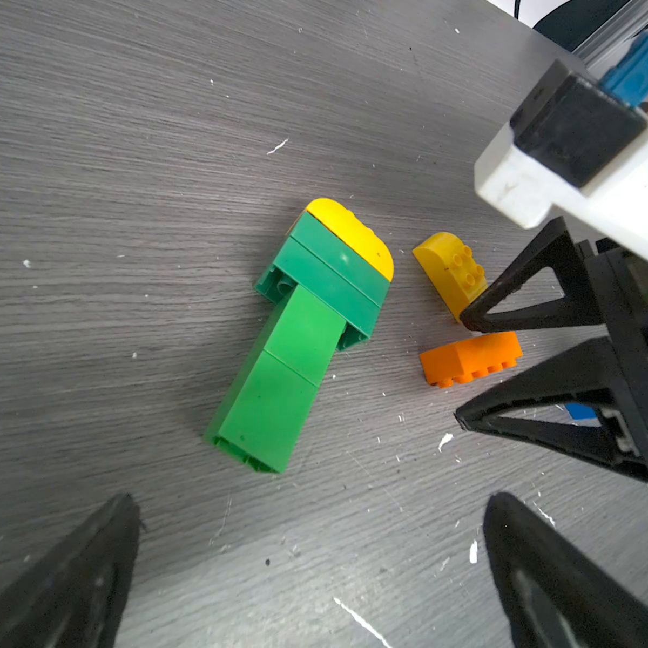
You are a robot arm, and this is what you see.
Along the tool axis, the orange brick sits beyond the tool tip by 12.3 centimeters.
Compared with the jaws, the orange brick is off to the right.
